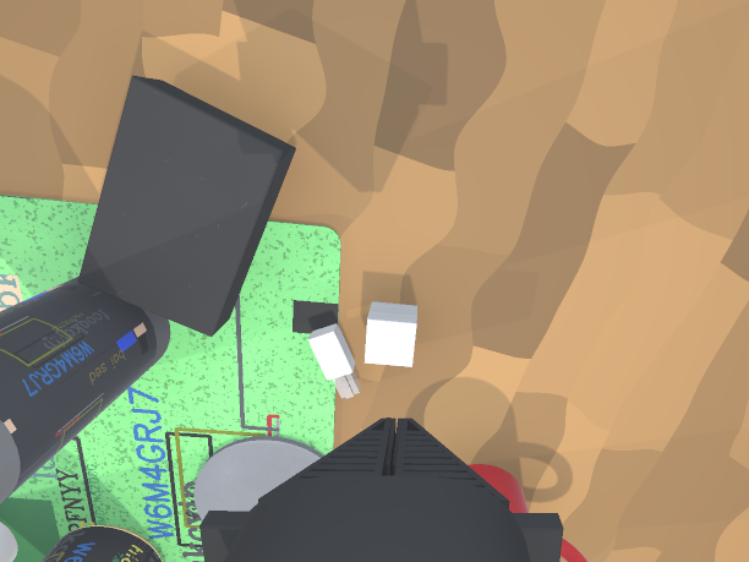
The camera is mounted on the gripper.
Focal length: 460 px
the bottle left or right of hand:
left
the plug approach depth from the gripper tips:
0.09 meters
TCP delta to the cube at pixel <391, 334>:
left 0.01 meters, up 0.01 meters, forward 0.08 meters
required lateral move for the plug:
left
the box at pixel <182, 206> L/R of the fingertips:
left
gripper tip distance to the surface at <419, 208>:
0.12 meters
